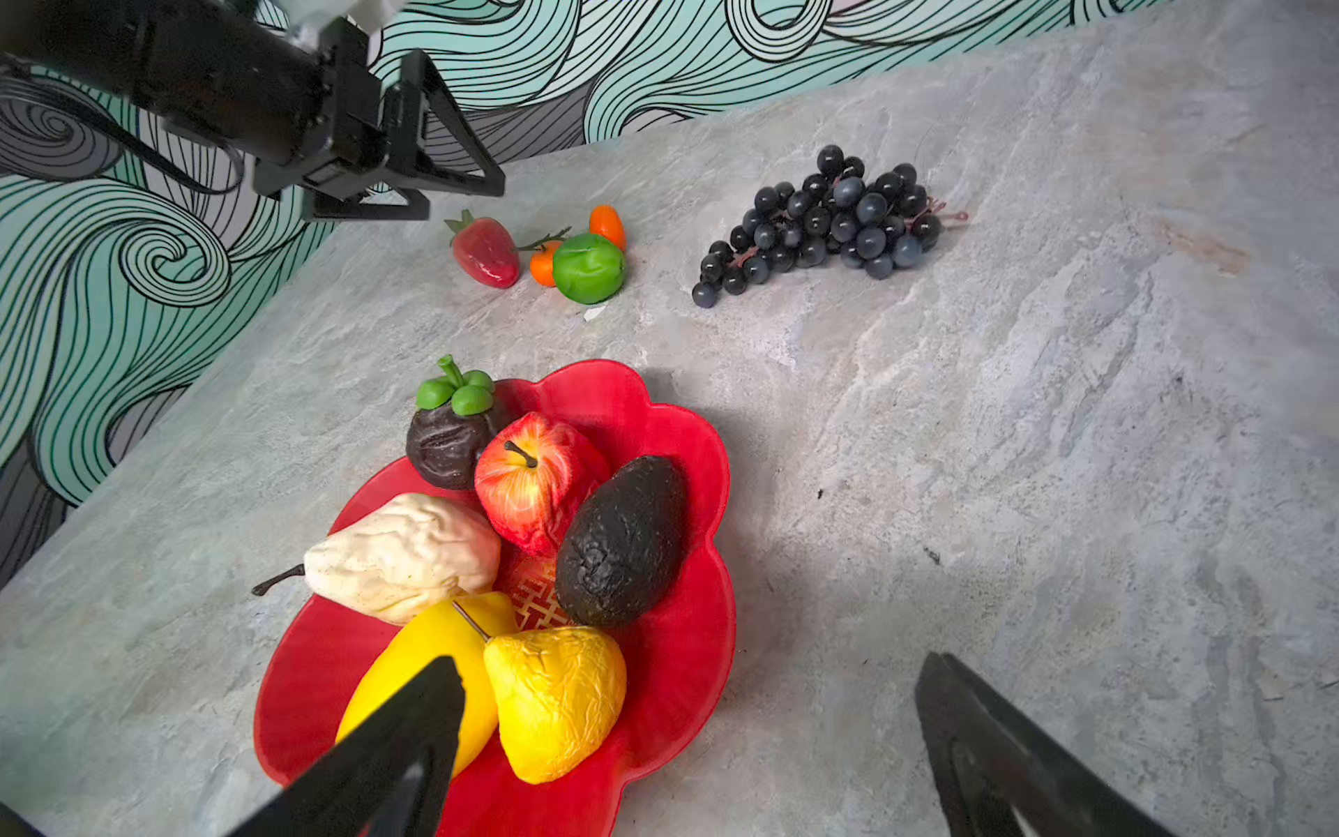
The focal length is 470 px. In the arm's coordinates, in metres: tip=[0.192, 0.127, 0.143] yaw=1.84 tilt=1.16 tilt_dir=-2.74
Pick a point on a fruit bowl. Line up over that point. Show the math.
Fruit bowl: pixel (649, 412)
Going straight down, the gripper lands at: (777, 747)
Error right in the picture ≈ -0.047 m
Error up in the picture ≈ 0.146 m
Picture right, in the arm's axes = (cos(yaw), sin(yaw)) = (cos(1.84), sin(1.84)) = (-0.266, 0.964)
Picture up, in the arm's axes = (-sin(yaw), cos(yaw)) = (-0.964, -0.266)
Move = error right * picture right + error up * picture up = -0.047 * (-0.266, 0.964) + 0.146 * (-0.964, -0.266) = (-0.128, -0.084) m
Goal = tip + move = (0.192, 0.127) + (-0.128, -0.084) = (0.064, 0.043) m
Length of the move = sqrt((-0.128)^2 + (-0.084)^2) = 0.153 m
Lined up before moving (within 0.02 m)? 0.153 >= 0.02, so no
